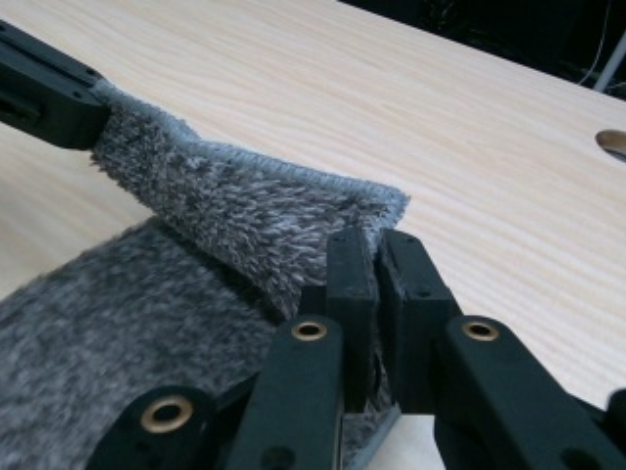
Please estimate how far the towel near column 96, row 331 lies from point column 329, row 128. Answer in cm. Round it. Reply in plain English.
Looks like 20 cm.

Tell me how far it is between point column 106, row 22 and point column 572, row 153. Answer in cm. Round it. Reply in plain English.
roughly 42 cm

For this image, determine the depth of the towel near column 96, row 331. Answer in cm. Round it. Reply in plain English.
Roughly 18 cm from the viewpoint.

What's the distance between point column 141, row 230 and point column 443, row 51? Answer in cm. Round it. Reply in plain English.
About 34 cm, straight-line.

